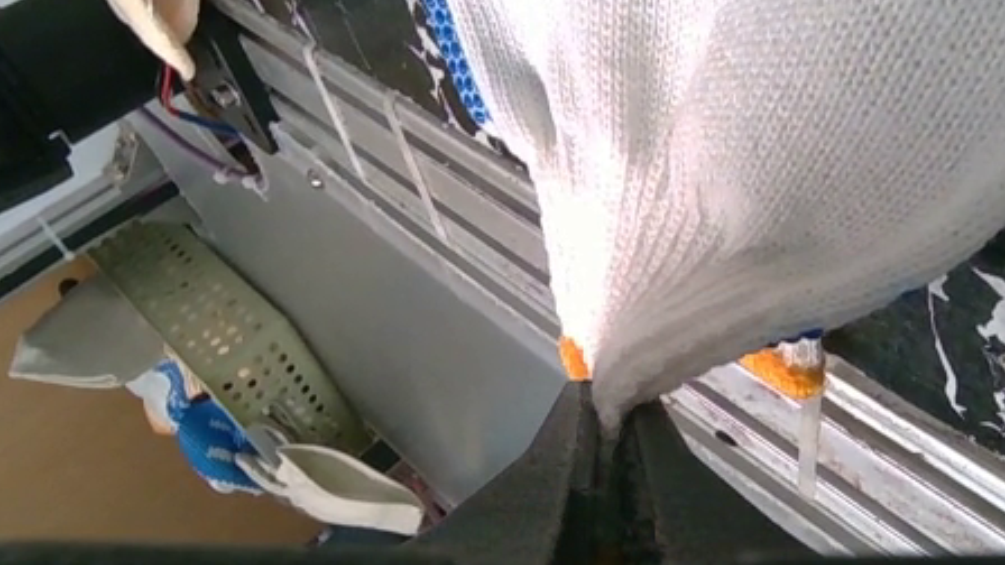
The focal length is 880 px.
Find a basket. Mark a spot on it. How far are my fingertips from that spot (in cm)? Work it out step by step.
Where the fingertips would meet: pixel (614, 399), depth ≈ 14.9 cm
Basket: pixel (216, 323), depth ≈ 73.6 cm
Forward = object depth - fingertip depth = 73.6 - 14.9 = 58.7 cm
Right of the fingertips ≈ -34.5 cm
Down from the fingertips ≈ 1.5 cm
Distance = √(forward² + right² + down²) = √(58.7² + (-34.5)² + 1.5²) = 68.1 cm
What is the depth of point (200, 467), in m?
0.78
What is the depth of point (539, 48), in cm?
14.7
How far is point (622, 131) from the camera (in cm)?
13.3
